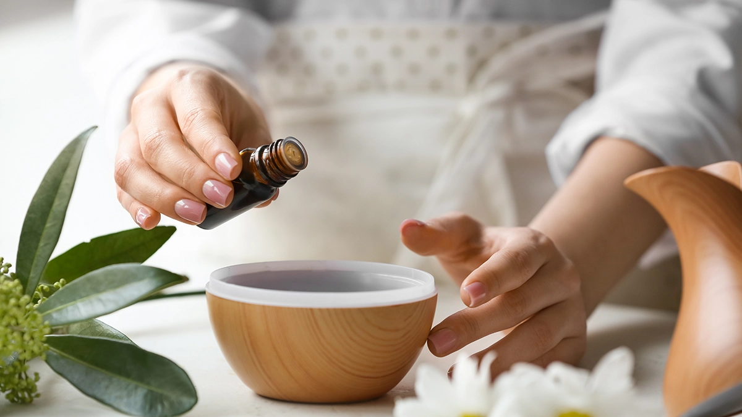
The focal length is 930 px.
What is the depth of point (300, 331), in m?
0.47
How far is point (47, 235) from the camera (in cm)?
50.8
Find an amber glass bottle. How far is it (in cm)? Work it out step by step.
Location: (260, 178)
Endpoints: (201, 228), (299, 142)
Size in the image = √((299 - 201)² + (228 - 142)²) = 130 px
Actual size ≈ 7.3 cm
Depth = focal length × actual size / size in the image = 930 × 7.3 / 130 = 52.2 cm
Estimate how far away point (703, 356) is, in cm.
44.9
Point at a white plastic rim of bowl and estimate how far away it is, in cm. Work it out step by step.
Location: (360, 283)
Endpoints: (206, 285), (433, 285)
Size in the image = 433 - 206 = 227 px
Actual size ≈ 12.4 cm
Depth = focal length × actual size / size in the image = 930 × 12.4 / 227 = 50.8 cm
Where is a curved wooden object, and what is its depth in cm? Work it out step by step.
Location: (319, 348)
Endpoints: (219, 346), (420, 348)
Size in the image = √((420 - 219)² + (348 - 346)²) = 201 px
Actual size ≈ 10.4 cm
Depth = focal length × actual size / size in the image = 930 × 10.4 / 201 = 48.1 cm
